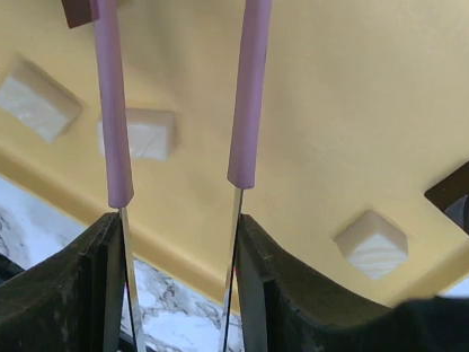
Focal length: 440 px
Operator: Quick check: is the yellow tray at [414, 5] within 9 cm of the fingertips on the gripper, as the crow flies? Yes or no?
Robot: No.
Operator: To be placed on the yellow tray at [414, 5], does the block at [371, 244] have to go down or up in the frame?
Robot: Up.
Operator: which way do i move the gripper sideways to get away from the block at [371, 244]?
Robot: Left.
